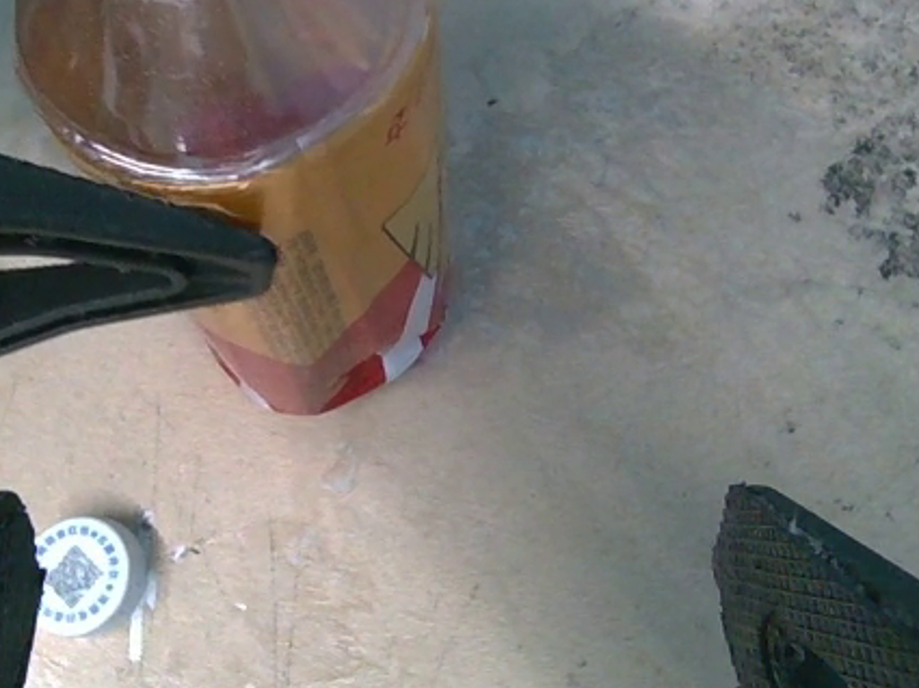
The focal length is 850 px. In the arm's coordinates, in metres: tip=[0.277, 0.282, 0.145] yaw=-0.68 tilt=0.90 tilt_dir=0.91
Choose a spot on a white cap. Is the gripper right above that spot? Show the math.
White cap: at (91, 559)
Where the gripper would land: (398, 582)
Offset right in the picture ~ -0.080 m
Offset up in the picture ~ 0.006 m
Picture right, in the arm's axes = (cos(yaw), sin(yaw)) = (cos(-0.68), sin(-0.68)) = (0.778, -0.629)
Picture up, in the arm's axes = (-sin(yaw), cos(yaw)) = (0.629, 0.778)
Move = offset right * picture right + offset up * picture up = -0.080 * (0.778, -0.629) + 0.006 * (0.629, 0.778) = (-0.058, 0.055) m
Goal = tip + move = (0.277, 0.282) + (-0.058, 0.055) = (0.219, 0.337) m
Length of the move = sqrt((-0.058)**2 + 0.055**2) = 0.080 m
Lined up (within 0.02 m)? 0.080 >= 0.02, so no
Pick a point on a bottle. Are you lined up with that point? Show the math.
Bottle: at (230, 57)
Where the gripper would land: (398, 582)
Offset right in the picture ~ -0.019 m
Offset up in the picture ~ 0.060 m
Picture right, in the arm's axes = (cos(yaw), sin(yaw)) = (cos(-0.68), sin(-0.68)) = (0.778, -0.629)
Picture up, in the arm's axes = (-sin(yaw), cos(yaw)) = (0.629, 0.778)
Move = offset right * picture right + offset up * picture up = -0.019 * (0.778, -0.629) + 0.060 * (0.629, 0.778) = (0.023, 0.059) m
Goal = tip + move = (0.277, 0.282) + (0.023, 0.059) = (0.300, 0.341) m
Length of the move = sqrt(0.023**2 + 0.059**2) = 0.063 m
Lined up (within 0.02 m)? 0.063 >= 0.02, so no
